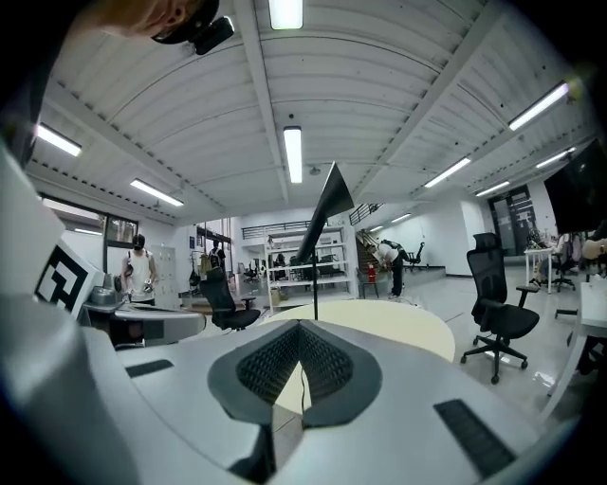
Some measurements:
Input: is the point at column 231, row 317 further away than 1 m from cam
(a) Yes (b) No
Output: a
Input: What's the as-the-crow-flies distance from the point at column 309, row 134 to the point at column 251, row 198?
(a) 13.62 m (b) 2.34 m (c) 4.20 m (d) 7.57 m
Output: b
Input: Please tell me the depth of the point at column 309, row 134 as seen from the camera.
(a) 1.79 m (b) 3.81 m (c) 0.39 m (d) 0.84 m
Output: a
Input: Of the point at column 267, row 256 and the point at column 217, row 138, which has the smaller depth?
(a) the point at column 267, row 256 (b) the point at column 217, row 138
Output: b
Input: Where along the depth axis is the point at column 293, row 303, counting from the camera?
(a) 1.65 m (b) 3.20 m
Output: b
